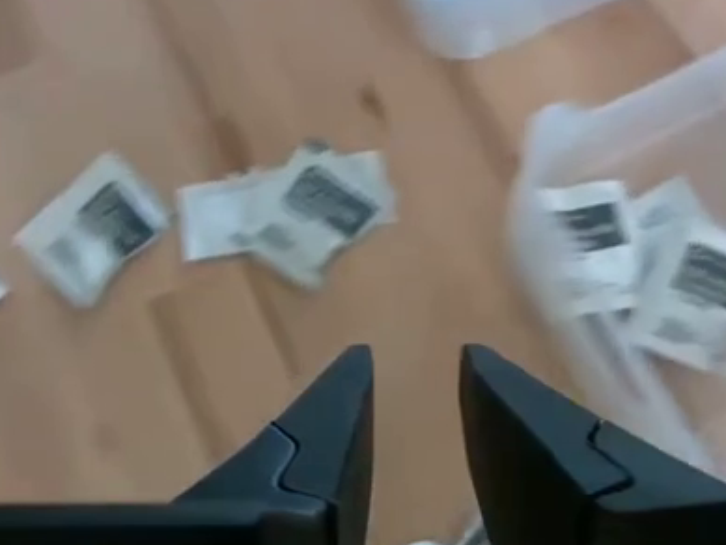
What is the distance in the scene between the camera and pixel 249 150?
27.5 centimetres

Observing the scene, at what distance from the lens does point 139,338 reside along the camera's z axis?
0.838ft

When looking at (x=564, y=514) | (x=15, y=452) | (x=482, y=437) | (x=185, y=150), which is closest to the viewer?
(x=564, y=514)

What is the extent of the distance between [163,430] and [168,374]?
0.074ft

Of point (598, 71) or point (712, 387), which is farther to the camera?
point (598, 71)

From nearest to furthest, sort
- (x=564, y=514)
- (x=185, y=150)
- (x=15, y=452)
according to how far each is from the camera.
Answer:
(x=564, y=514)
(x=15, y=452)
(x=185, y=150)

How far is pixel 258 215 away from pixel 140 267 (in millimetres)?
55

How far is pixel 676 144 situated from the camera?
275 millimetres

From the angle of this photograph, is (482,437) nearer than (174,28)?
Yes

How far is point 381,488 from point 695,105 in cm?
21.8

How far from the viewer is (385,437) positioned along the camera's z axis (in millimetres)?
247

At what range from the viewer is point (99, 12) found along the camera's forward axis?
0.291 meters

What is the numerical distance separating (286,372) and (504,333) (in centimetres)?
9.3

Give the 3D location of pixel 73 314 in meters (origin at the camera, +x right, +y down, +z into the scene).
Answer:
(-0.122, 0.018, 0.257)

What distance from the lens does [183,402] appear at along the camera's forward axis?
25.0 cm

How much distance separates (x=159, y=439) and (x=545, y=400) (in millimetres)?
202

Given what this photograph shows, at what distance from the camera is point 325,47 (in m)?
0.287

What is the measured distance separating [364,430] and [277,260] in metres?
0.188

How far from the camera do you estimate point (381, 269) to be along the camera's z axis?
263mm

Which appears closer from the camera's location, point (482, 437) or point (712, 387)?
point (482, 437)

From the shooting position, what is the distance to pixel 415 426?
0.813ft

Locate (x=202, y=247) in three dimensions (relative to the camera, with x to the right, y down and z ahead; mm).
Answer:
(-69, -11, 263)

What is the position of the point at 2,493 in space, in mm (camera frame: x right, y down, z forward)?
(-143, 88, 241)
